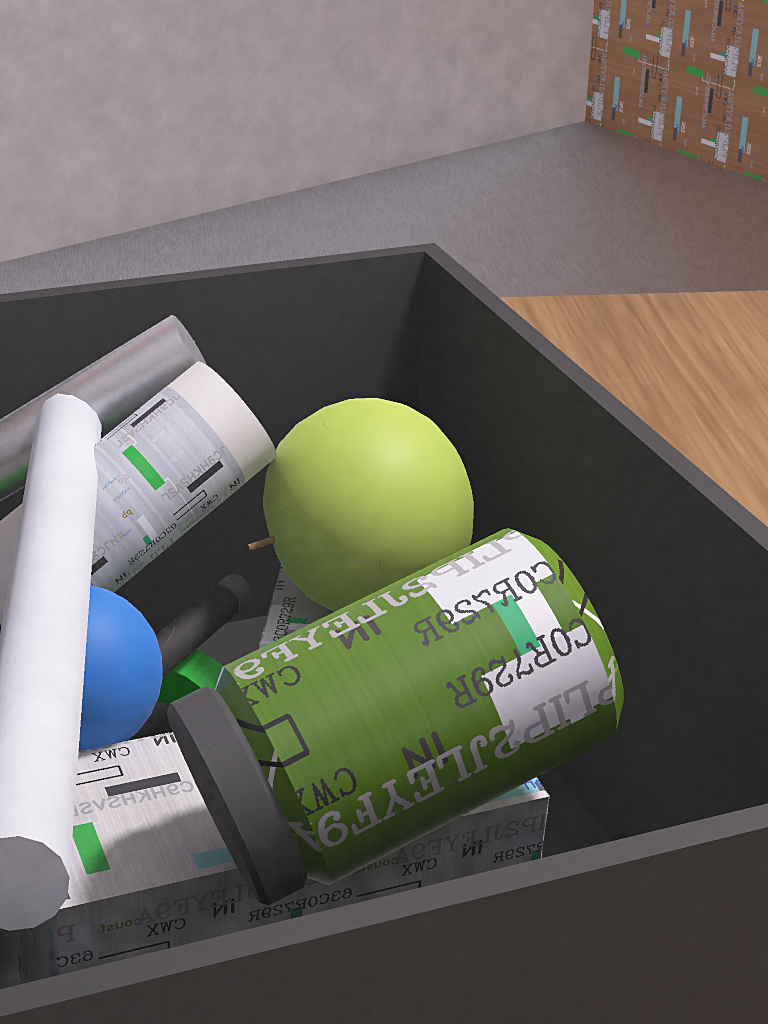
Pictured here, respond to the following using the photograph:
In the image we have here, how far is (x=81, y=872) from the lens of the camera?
1.834 ft

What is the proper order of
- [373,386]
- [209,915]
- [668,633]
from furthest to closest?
[373,386]
[668,633]
[209,915]

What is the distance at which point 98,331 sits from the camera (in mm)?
769

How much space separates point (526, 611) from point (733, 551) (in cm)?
10.6

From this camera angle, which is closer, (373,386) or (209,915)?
(209,915)

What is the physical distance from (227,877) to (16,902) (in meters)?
0.139

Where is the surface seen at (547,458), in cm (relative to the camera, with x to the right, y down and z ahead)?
(6.2, -2.0, 72.6)

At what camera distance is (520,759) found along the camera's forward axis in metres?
0.534

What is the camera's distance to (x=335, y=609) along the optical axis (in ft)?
2.314

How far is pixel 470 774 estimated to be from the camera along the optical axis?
20.81 inches

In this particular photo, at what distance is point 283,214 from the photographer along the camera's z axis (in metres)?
3.481

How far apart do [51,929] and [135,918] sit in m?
0.024

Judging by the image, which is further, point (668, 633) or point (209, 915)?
point (668, 633)

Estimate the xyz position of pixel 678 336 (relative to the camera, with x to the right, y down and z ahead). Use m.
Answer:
(0.181, -0.108, 1.169)

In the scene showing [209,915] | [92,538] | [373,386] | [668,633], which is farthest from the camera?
[373,386]

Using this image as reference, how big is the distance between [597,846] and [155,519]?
0.871 feet

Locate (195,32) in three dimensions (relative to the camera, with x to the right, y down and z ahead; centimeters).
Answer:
(-32.9, -83.6, 331.3)

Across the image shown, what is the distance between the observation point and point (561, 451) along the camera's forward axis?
2.341 ft

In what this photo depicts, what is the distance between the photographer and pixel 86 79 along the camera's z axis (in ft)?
10.521

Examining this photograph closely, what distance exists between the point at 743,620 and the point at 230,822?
0.189 m

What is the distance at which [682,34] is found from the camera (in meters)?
3.767

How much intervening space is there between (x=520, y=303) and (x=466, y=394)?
0.431m
